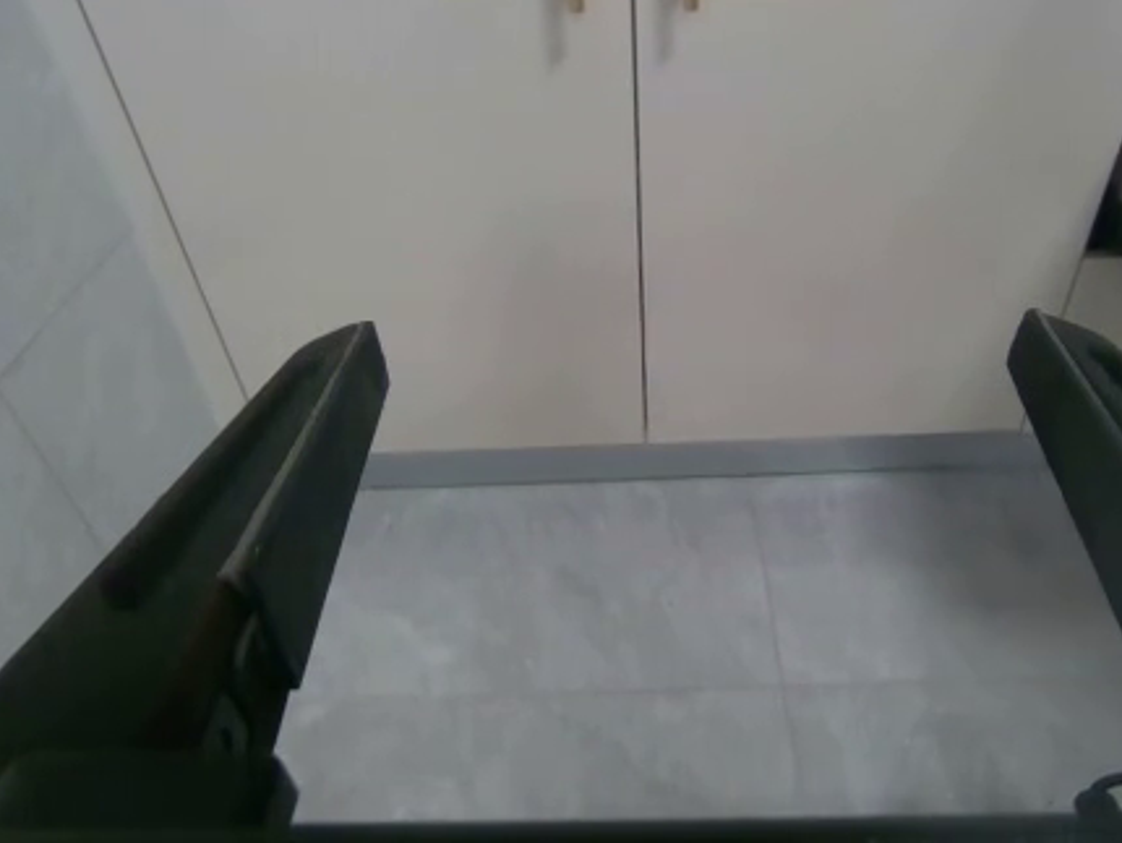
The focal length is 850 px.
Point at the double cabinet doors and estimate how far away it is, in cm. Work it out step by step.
Location: (630, 139)
Endpoints: (157, 176), (1105, 176)
Span in pixels = 1105 - 157 = 948 px
Physical span ≈ 74.9 cm
Distance from the camera = focal length * physical span / span in pixels = 850 * 74.9 / 948 = 67.2 cm
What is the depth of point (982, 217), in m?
0.695
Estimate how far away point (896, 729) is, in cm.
73.4
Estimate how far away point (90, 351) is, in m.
0.628
